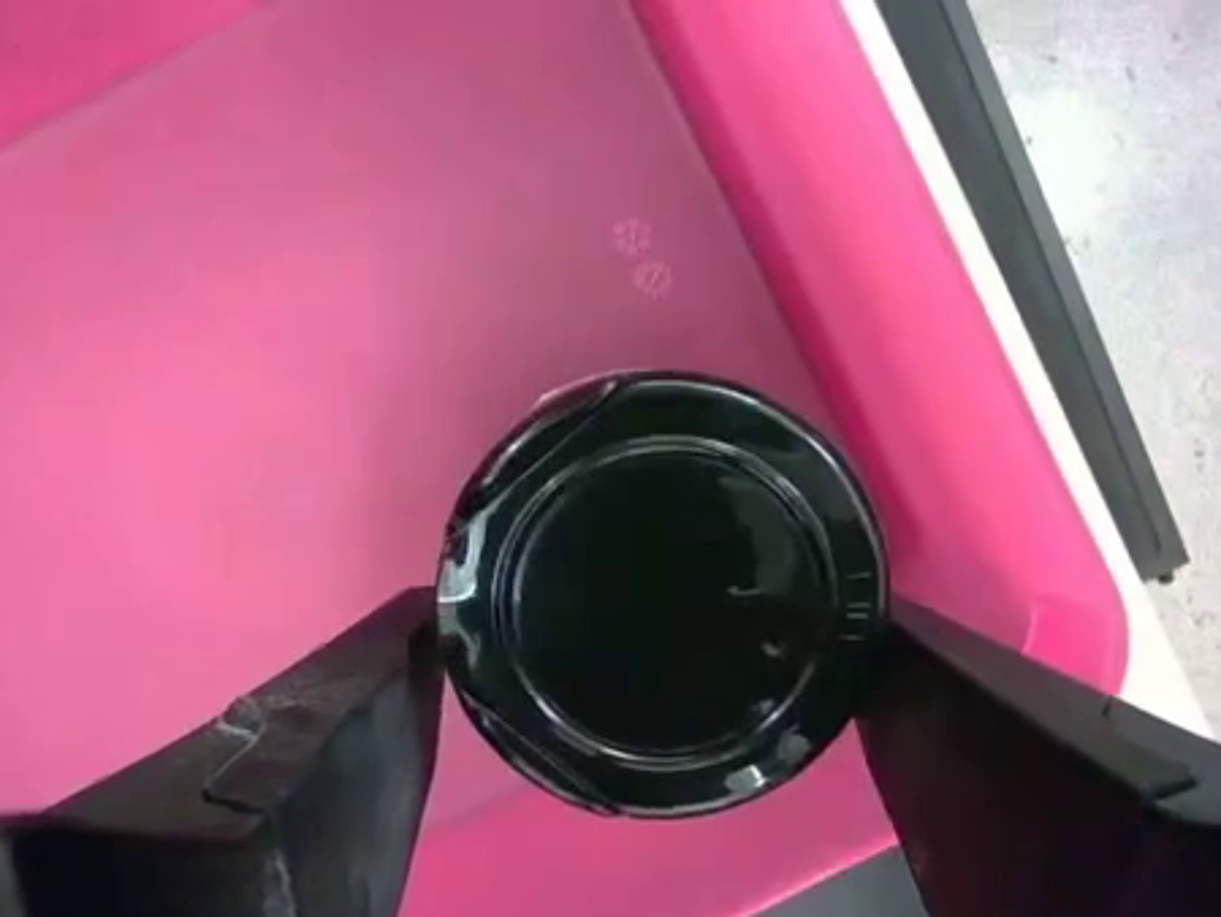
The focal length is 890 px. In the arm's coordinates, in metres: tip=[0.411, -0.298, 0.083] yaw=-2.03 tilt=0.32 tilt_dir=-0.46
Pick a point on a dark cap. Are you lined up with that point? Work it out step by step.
Dark cap: at (660, 592)
Where the gripper would land: (666, 629)
Gap right in the image ≈ -0.003 m
Gap up in the image ≈ 0.008 m
Image right, in the arm's axes = (cos(yaw), sin(yaw)) = (cos(-2.03), sin(-2.03)) = (-0.443, -0.896)
Image up, in the arm's axes = (-sin(yaw), cos(yaw)) = (0.896, -0.443)
Move = gap right × image right + gap up × image up = -0.003 × (-0.443, -0.896) + 0.008 × (0.896, -0.443) = (0.008, -0.001) m
New position = tip + move = (0.411, -0.298) + (0.008, -0.001) = (0.419, -0.299) m
Distance to move = √(0.008² + (-0.001)²) = 0.008 m
Lined up (within 0.02 m)? 0.008 < 0.02, so yes
